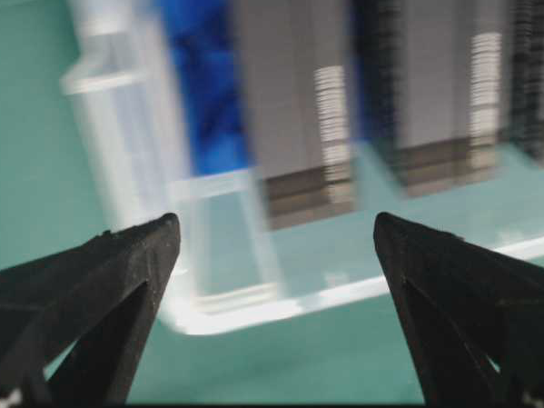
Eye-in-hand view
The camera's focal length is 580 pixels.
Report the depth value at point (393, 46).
28.5 cm

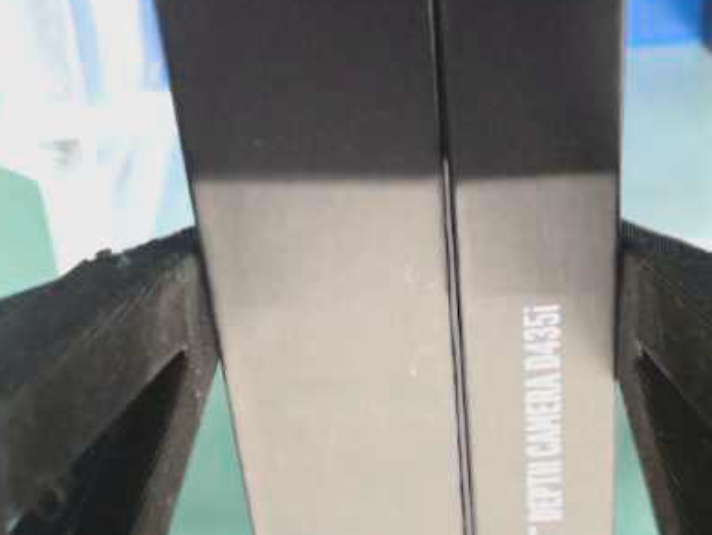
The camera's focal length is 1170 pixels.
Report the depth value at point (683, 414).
13.6 cm

